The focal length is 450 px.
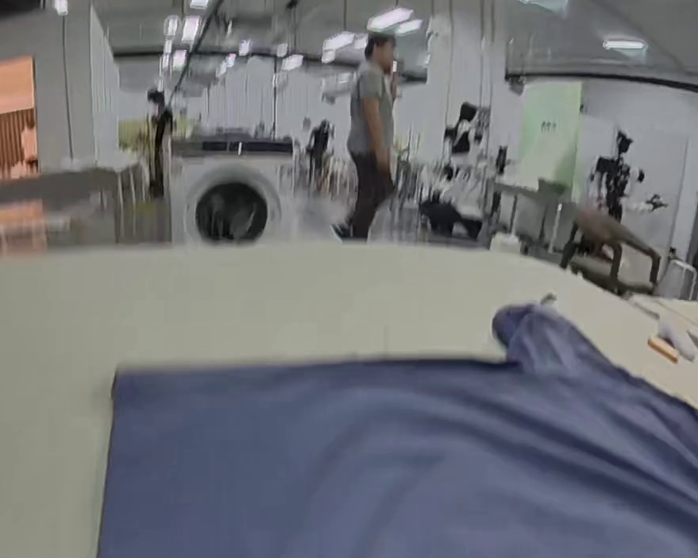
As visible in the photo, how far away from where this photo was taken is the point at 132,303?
60.2cm

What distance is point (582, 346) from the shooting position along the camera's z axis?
623 mm

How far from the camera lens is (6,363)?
39.9 cm

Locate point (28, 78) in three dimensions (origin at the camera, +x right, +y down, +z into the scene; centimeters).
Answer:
(-427.1, -332.9, 518.7)

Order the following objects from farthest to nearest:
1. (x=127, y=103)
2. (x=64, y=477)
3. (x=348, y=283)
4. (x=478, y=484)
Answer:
1. (x=127, y=103)
2. (x=348, y=283)
3. (x=478, y=484)
4. (x=64, y=477)

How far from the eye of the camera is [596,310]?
37.73 inches

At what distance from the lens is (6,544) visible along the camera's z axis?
18.8cm

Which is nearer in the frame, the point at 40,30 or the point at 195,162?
the point at 195,162

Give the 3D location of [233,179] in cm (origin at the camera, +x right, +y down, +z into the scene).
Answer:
(-51.4, -48.2, 207.8)

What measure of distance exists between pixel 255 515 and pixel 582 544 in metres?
0.258

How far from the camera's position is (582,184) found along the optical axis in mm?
5089

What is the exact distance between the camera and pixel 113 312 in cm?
56.8

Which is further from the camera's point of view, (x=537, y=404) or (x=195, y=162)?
(x=195, y=162)

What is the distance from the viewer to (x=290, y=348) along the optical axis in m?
0.518

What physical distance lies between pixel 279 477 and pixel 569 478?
26.8 cm

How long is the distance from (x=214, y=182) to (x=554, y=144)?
483.5 centimetres

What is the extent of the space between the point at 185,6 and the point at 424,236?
566.1 centimetres

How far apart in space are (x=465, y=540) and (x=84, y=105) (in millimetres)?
7148

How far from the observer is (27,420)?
0.314m

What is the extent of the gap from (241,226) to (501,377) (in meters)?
1.939

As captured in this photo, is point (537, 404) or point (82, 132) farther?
point (82, 132)

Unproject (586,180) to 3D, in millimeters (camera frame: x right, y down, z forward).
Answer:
(2610, -1183, 4606)

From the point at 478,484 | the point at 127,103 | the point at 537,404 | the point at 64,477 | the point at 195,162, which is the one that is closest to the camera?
the point at 64,477
